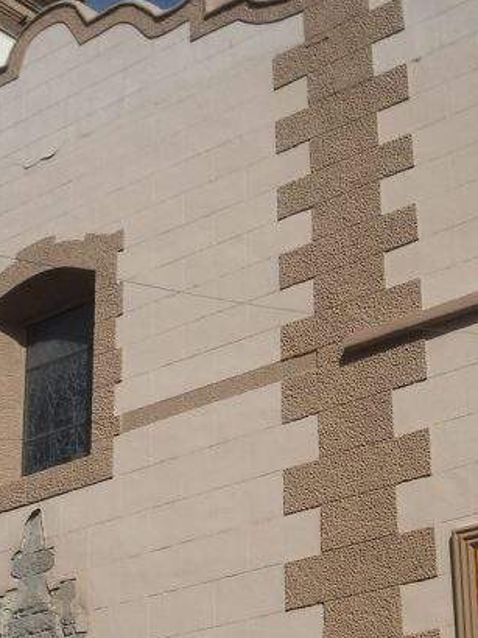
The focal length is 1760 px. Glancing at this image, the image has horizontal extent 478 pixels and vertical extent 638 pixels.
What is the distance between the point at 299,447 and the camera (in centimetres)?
1292

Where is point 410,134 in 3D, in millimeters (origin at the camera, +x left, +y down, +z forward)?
(-1280, -1378, 13271)

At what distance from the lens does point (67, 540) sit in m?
14.3

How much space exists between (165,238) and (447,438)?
368 cm

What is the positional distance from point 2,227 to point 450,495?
243 inches

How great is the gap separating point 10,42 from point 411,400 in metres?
11.0

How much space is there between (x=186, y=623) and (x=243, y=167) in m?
3.77

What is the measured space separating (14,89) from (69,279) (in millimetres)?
2354

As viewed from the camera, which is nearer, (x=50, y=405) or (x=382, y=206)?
(x=382, y=206)

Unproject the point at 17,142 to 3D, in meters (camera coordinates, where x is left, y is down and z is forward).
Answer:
(2.09, -1.67, 16.69)

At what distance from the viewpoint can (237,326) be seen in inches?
543

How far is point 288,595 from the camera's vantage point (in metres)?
12.5

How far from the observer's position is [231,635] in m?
12.7

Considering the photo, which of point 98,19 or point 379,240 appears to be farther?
point 98,19

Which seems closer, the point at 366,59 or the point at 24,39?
the point at 366,59

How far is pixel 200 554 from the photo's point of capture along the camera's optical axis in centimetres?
1321

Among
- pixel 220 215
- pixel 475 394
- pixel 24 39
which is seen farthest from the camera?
pixel 24 39

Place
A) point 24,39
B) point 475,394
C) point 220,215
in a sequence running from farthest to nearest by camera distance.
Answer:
point 24,39, point 220,215, point 475,394

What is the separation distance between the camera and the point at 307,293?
1341 centimetres

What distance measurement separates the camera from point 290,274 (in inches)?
535

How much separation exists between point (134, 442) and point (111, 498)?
0.49 m

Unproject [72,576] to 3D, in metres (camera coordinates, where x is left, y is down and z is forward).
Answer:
(1.34, 2.08, 14.09)

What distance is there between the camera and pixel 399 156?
1325 cm
